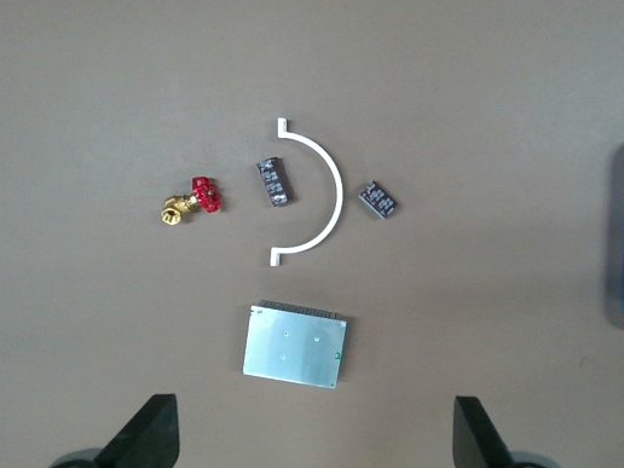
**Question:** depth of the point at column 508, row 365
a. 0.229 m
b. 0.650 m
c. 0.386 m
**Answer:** b. 0.650 m

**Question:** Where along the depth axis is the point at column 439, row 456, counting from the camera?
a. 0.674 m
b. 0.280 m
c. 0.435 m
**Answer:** a. 0.674 m

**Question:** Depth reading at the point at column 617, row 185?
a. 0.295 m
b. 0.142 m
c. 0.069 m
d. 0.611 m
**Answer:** d. 0.611 m

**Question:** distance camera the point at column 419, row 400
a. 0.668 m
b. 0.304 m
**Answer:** a. 0.668 m

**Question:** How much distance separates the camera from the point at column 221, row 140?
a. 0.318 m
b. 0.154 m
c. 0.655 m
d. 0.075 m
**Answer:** c. 0.655 m

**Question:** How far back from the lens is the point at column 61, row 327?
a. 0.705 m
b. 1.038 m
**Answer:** a. 0.705 m

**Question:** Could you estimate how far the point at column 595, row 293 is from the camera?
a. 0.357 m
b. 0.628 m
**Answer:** b. 0.628 m

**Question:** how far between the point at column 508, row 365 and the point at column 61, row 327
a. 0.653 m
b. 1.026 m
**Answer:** a. 0.653 m

